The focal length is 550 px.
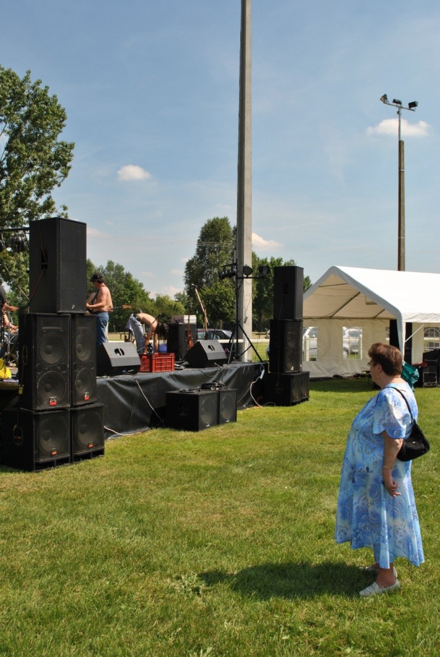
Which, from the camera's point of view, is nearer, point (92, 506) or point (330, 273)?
point (92, 506)

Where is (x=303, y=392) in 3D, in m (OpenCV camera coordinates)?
(1.61, 1.25, 10.56)

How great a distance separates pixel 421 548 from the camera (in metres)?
2.86

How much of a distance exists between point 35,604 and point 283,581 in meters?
1.33

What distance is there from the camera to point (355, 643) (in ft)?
8.16

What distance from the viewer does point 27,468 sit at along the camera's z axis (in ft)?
17.7

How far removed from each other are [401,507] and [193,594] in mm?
1193

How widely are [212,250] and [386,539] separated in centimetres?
6322

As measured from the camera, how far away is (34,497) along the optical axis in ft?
14.9

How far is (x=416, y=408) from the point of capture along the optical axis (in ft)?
9.61

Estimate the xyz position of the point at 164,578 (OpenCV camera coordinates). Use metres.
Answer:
(-0.31, 1.42, 3.09)

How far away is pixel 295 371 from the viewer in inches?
409

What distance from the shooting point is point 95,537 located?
3.65 m

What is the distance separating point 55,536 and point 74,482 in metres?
1.37

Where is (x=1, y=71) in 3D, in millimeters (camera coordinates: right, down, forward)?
(-9018, -10595, 22484)

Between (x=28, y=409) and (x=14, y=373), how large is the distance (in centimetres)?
273

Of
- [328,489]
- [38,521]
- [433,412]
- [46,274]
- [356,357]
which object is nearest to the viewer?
[38,521]

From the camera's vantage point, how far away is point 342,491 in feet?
9.98

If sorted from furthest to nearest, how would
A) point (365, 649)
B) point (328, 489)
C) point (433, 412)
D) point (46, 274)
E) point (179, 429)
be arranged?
point (433, 412)
point (179, 429)
point (46, 274)
point (328, 489)
point (365, 649)

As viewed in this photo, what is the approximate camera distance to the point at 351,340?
15953 millimetres

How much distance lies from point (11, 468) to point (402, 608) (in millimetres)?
4104

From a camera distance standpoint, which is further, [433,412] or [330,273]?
[330,273]

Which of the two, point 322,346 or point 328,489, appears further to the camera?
point 322,346
